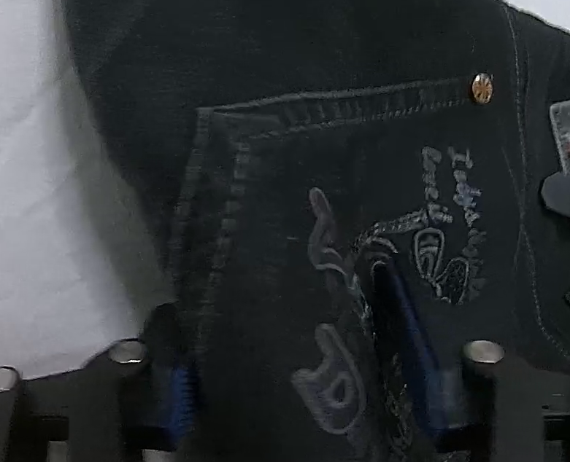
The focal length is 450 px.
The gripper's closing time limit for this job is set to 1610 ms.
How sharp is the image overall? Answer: It is rather soft and grainy, with the gripper parts in the foreground blurred.
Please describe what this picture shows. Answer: A gripper is held over a dark denim garment with an embroidered pocket, lying against a pale surface.
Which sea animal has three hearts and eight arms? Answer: An octopus has three hearts and eight arms.
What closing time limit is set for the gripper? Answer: The closing time limit is 1610 ms.
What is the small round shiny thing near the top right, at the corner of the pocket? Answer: A metal rivet
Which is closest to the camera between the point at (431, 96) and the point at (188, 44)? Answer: point at (188, 44)
